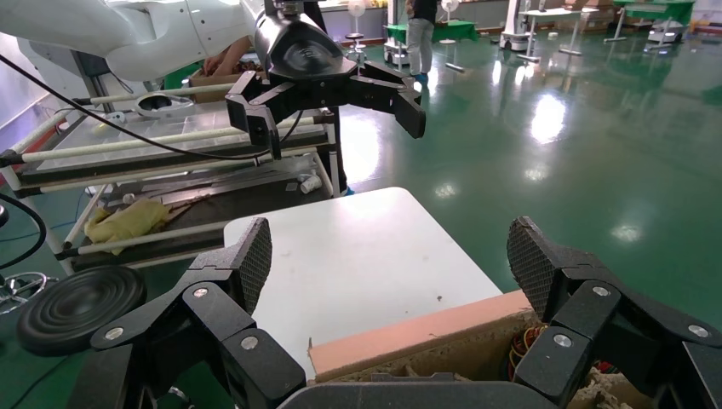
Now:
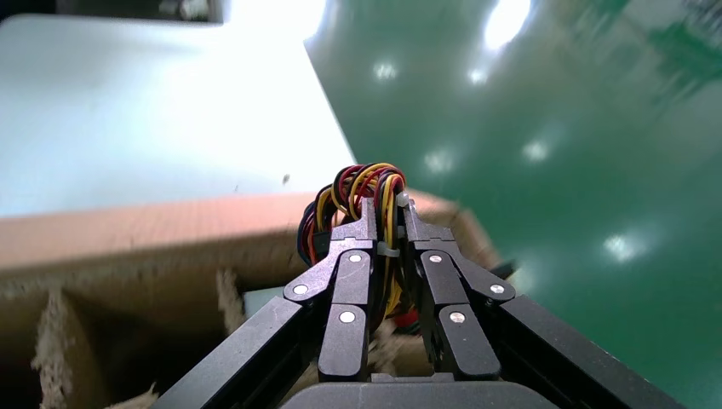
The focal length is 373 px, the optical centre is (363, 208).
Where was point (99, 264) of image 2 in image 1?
[424, 349]
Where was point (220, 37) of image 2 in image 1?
[355, 203]
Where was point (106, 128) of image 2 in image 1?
[306, 283]
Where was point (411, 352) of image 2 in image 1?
[619, 382]
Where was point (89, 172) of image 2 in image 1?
[307, 315]
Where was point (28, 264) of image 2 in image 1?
[396, 352]
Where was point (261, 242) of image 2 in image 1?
[499, 326]
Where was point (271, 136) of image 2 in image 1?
[417, 267]
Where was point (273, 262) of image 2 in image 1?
[505, 340]
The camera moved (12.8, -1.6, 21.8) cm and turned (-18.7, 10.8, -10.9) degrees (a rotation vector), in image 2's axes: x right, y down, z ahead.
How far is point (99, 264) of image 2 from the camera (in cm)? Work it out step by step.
Same point in image 1: (424, 349)
Lens distortion: small
With the camera's turn undone = (424, 349) rotated by (18.7, -10.8, 10.9) degrees = (337, 223)
Disparity in x = 337 - 99 = 238 px
Pixels from centre = 337 - 363 = -26 px
Depth = (focal length * move right - pixels from centre * move ahead) / disparity = (373 * 12.8 - (-26) * 21.8) / 238 = (4774.4 - (-566.8)) / 238 = 5341.2 / 238 = 22.4 cm
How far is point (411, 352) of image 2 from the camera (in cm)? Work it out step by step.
Same point in image 1: (619, 382)
Lens distortion: small
With the camera's turn undone = (619, 382) rotated by (18.7, -10.8, 10.9) degrees = (489, 271)
Disparity in y = 271 - 352 = -81 px
Pixels from centre = 271 - 208 = 63 px
Depth = (focal length * move down - pixels from centre * move ahead) / disparity = (373 * (-1.6) - 63 * 21.8) / (-81) = (-596.8 - 1373.4) / (-81) = -1970.2 / (-81) = 24.3 cm
